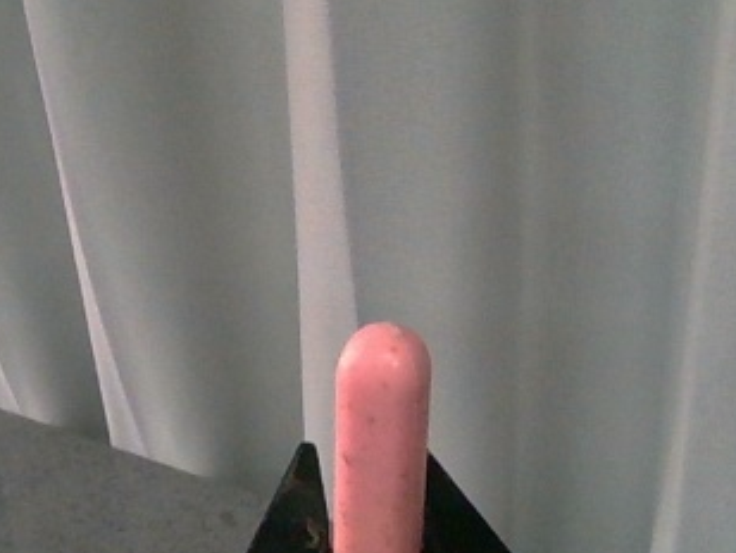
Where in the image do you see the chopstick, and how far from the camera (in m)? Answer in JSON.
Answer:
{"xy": [377, 463], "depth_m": 0.080}

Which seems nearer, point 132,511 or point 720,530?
point 720,530

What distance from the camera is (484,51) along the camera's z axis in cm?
40.7

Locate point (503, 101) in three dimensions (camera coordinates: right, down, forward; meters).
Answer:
(0.059, -0.078, 0.428)

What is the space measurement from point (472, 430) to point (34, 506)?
0.289 meters

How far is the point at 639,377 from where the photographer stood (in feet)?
1.540

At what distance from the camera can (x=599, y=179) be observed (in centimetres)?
45.0

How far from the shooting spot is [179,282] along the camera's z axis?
0.543 metres

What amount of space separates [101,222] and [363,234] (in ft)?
0.537

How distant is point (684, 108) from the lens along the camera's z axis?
14.78 inches

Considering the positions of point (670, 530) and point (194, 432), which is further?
point (194, 432)

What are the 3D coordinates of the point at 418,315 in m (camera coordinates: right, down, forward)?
(0.023, 0.019, 0.470)

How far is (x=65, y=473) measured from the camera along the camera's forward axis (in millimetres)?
623

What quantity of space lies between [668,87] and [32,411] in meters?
0.483

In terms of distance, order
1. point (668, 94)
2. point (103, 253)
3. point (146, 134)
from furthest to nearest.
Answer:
1. point (103, 253)
2. point (146, 134)
3. point (668, 94)

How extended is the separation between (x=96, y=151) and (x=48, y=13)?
77 millimetres

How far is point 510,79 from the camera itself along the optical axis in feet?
1.394

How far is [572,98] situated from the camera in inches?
17.12
